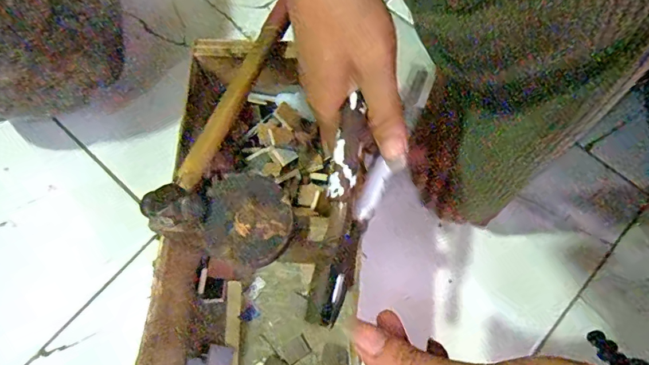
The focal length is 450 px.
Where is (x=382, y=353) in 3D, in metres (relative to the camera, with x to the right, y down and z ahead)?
(0.027, 0.078, 0.205)

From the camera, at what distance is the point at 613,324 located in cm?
47.4

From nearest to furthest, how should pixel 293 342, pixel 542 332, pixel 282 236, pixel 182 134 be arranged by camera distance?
pixel 282 236 → pixel 182 134 → pixel 293 342 → pixel 542 332

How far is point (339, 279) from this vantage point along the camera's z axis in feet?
0.865

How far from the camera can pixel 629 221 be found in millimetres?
500

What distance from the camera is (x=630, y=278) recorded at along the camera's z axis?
19.14 inches

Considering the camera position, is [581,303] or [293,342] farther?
[581,303]

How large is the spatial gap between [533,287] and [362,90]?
14.13 inches

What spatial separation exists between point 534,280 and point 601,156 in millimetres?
161

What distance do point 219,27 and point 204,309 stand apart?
367 mm

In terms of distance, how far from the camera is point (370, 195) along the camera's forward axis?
0.291 m

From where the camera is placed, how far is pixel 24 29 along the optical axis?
41.4cm

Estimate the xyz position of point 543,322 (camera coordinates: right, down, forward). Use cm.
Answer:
(23.7, 15.1, 48.6)

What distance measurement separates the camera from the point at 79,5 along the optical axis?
1.512 ft

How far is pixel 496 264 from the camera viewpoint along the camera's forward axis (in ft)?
1.682

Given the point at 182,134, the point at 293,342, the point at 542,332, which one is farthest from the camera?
the point at 542,332

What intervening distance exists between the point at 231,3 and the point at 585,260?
0.547 m

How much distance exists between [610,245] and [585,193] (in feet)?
0.208

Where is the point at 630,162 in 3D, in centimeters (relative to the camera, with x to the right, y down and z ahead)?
(34.1, -2.3, 50.1)

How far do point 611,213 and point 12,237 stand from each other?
0.699 metres

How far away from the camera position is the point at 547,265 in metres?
0.510

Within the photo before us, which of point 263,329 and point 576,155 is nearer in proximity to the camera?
point 263,329

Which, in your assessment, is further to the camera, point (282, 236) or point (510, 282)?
point (510, 282)
